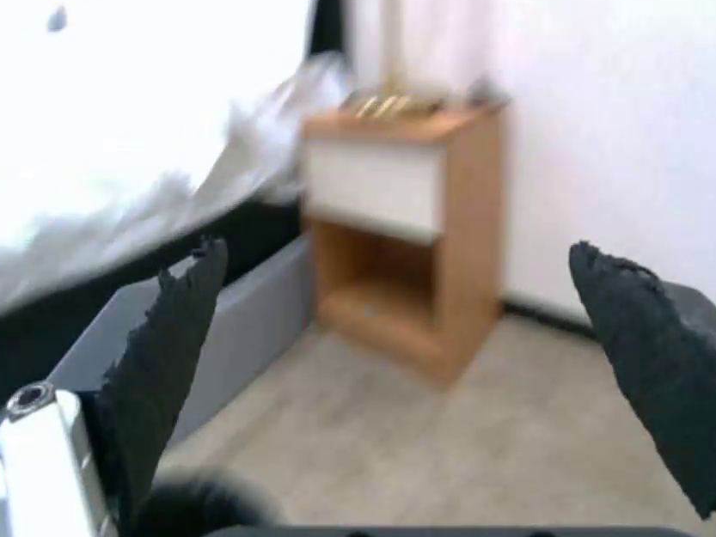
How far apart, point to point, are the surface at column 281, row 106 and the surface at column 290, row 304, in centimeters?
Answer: About 37.6 centimeters, straight-line.
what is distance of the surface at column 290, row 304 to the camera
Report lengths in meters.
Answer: I'd estimate 1.082 meters.
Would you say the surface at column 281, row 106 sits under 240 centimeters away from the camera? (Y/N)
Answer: Y.
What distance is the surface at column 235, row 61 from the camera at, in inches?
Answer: It's 41.4 inches away.
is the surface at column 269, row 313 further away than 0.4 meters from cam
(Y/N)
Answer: Y.
